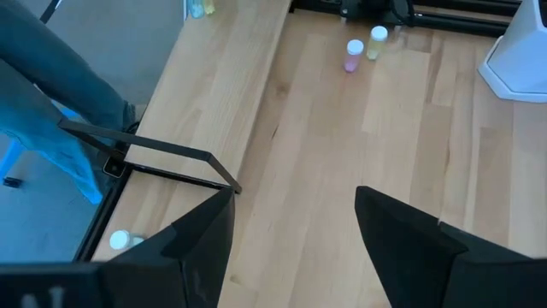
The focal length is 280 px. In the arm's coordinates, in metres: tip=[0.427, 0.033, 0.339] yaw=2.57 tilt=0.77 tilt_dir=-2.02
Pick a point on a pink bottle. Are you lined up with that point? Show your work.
Pink bottle: at (355, 46)
Spot straight below the gripper: (305, 250)
Gap right in the image ≈ 0.100 m
Gap up in the image ≈ 0.325 m
Image right, in the arm's axes = (cos(yaw), sin(yaw)) = (cos(2.57), sin(2.57)) = (-0.841, 0.541)
Image up, in the arm's axes = (-sin(yaw), cos(yaw)) = (-0.541, -0.841)
Move = gap right × image right + gap up × image up = 0.100 × (-0.841, 0.541) + 0.325 × (-0.541, -0.841) = (-0.260, -0.219) m
Goal = tip + move = (0.427, 0.033) + (-0.260, -0.219) = (0.167, -0.186) m
Length of the move = √((-0.260)² + (-0.219)²) = 0.340 m
Lined up (within 0.02 m)? 0.340 ≥ 0.02, so no
